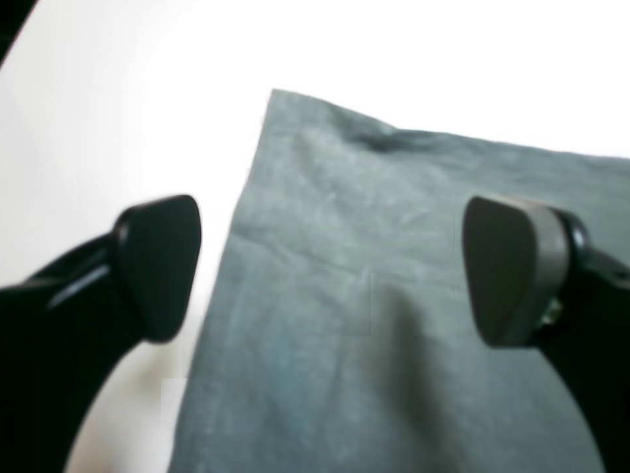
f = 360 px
(1) Need depth of the spot at x=436, y=38 from the camera. (Unit: meters) Just the number.
Solution: 0.218
(2) the depth at the spot at x=180, y=362 (meters)? Just the number.
Solution: 0.177
(3) In this image, is the spot at x=244, y=352 over 0.4 m away from the camera?
Solution: No
(4) Depth of the spot at x=65, y=117 from the viewer (meters)? Just the number.
Solution: 0.220
